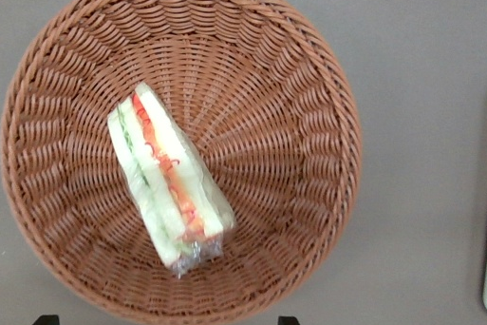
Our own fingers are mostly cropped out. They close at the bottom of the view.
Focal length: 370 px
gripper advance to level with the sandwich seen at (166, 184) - 9.9cm
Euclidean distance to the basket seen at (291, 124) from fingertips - 22.7cm
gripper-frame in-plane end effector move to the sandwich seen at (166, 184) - 1.0cm to the left, 5.0cm up
